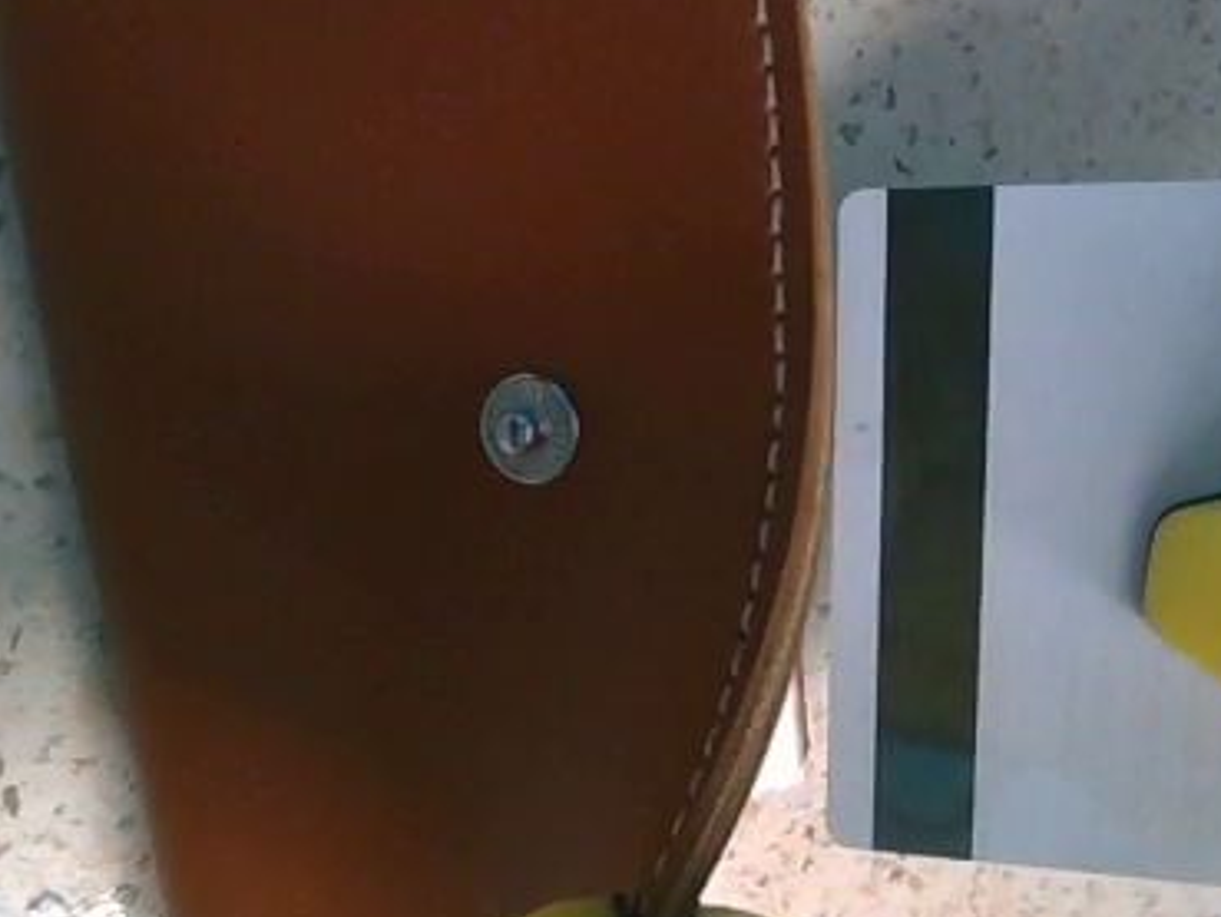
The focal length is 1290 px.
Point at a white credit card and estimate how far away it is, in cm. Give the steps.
Location: (1070, 359)
Edges: (1063, 866), (1078, 187)
Apparent size = sqrt((1078 - 1063)^2 + (866 - 187)^2) = 679 px
Physical size ≈ 8.4 cm
Depth = focal length * physical size / apparent size = 1290 * 8.4 / 679 = 16.0 cm
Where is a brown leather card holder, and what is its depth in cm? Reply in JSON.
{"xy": [402, 71], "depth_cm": 10.1}
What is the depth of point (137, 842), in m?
0.133
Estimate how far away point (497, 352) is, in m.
0.103
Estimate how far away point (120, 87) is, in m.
0.108
